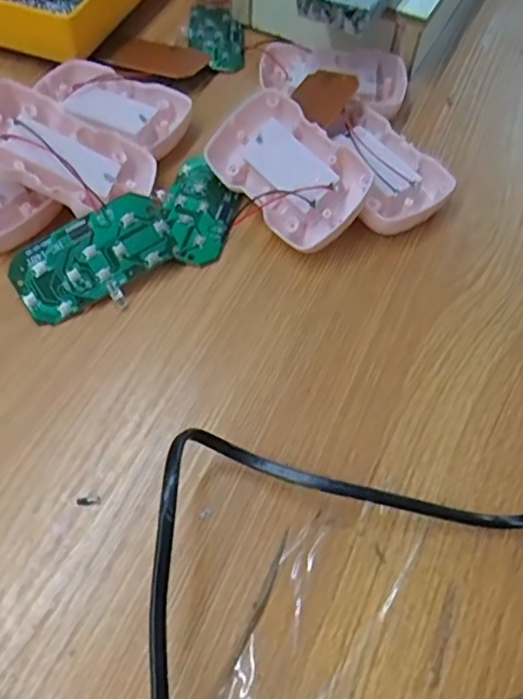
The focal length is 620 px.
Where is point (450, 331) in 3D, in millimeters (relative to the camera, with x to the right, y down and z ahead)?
(90, -9, 292)

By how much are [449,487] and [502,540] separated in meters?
0.027

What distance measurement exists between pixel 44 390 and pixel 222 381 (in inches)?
2.97

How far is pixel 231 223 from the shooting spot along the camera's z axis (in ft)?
1.045

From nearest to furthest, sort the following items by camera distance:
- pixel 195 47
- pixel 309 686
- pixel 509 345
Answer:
pixel 309 686, pixel 509 345, pixel 195 47

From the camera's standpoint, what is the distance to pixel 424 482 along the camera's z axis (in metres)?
0.253

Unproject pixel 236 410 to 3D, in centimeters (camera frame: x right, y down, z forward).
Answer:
(-1.1, 2.6, 26.4)

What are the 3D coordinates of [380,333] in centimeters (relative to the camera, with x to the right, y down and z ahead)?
(5.5, -0.7, 28.7)

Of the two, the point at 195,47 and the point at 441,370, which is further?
the point at 195,47

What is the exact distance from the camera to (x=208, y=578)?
0.228 meters

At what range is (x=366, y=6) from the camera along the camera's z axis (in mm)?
337

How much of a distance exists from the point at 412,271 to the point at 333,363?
7.1 cm

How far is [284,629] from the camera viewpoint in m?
0.219

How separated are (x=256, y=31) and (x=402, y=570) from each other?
13.96 inches

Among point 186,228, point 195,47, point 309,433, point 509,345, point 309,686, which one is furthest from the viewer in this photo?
point 195,47

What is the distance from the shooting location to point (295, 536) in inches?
9.35

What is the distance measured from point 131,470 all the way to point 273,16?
0.311 meters

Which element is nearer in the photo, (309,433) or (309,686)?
(309,686)

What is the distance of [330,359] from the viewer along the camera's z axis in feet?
0.917

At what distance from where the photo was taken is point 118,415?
261 mm

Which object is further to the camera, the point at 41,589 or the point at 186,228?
the point at 186,228

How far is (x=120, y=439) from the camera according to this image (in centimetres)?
25.5

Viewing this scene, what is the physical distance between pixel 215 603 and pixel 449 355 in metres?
0.149
